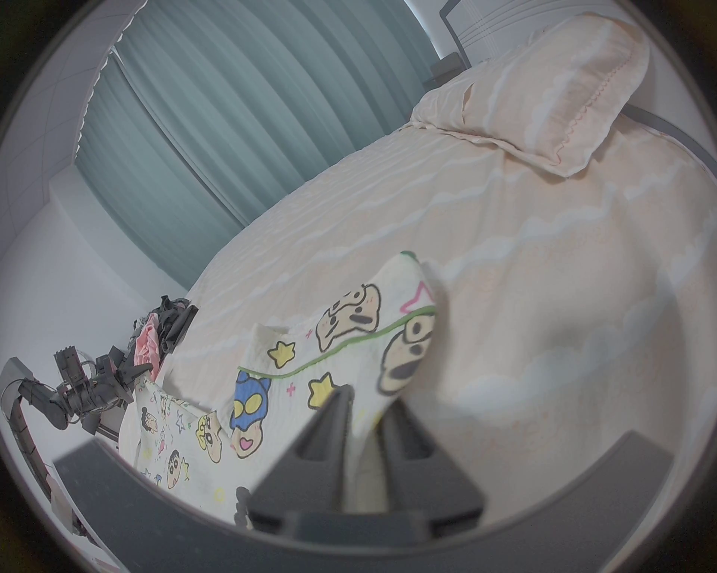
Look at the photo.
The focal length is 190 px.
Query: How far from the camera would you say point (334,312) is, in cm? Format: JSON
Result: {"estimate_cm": 11.3}
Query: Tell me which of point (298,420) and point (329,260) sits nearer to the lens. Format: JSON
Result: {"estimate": "point (298,420)"}
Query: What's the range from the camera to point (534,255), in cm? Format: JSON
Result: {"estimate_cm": 8.1}
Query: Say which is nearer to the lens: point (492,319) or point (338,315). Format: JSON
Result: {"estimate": "point (492,319)"}
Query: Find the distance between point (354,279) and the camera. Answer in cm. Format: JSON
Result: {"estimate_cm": 14.9}
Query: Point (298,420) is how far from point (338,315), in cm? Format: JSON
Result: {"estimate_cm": 6.1}
